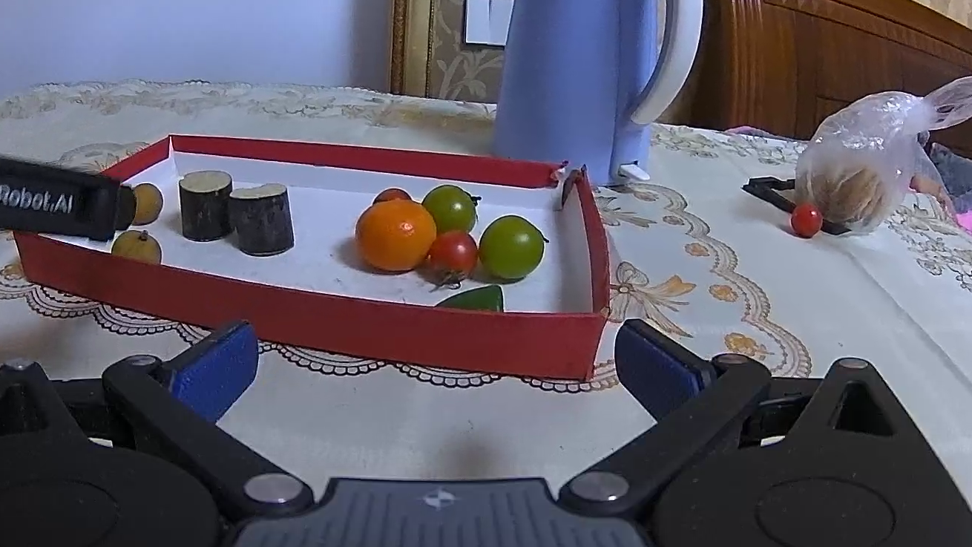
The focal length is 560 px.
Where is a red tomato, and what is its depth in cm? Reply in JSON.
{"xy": [450, 261], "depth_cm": 28.9}
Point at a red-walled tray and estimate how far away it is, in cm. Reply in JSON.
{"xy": [314, 295], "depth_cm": 21.7}
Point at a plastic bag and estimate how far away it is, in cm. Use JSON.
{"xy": [861, 157], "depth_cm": 34.2}
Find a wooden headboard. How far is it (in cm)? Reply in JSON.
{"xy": [800, 37], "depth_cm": 95.8}
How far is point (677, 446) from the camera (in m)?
0.063
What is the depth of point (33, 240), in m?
0.239
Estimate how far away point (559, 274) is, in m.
0.307
